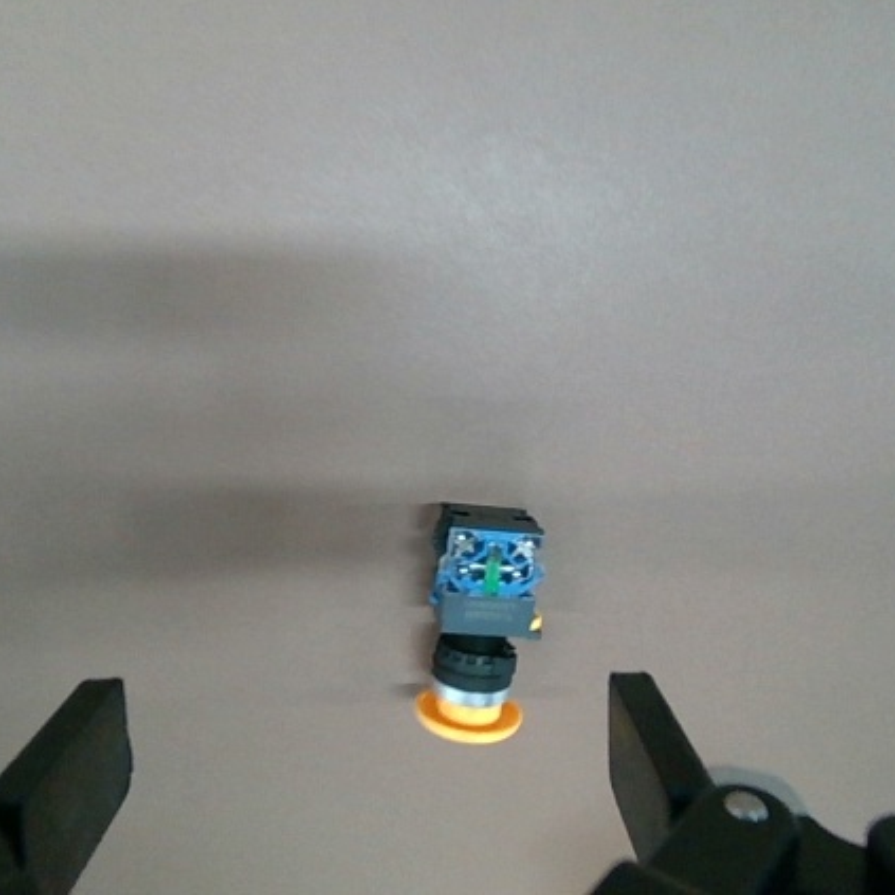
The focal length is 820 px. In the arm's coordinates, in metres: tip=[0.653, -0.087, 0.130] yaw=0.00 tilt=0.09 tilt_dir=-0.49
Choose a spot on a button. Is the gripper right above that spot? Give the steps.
Button: pixel (481, 623)
Going straight down, the gripper lands at: (357, 501)
Offset right in the image ≈ 0.040 m
Offset up in the image ≈ -0.035 m
Image right, in the arm's axes = (cos(yaw), sin(yaw)) = (cos(0.00), sin(0.00)) = (1.000, 0.000)
Image up, in the arm's axes = (-sin(yaw), cos(yaw)) = (0.000, 1.000)
Move = offset right × image right + offset up × image up = 0.040 × (1.000, 0.000) + (-0.035) × (0.000, 1.000) = (0.040, -0.035) m
New position = tip + move = (0.653, -0.087) + (0.040, -0.035) = (0.693, -0.122) m
Length of the move = √(0.040² + (-0.035)²) = 0.053 m
Lined up (within 0.02 m)? 0.053 ≥ 0.02, so no
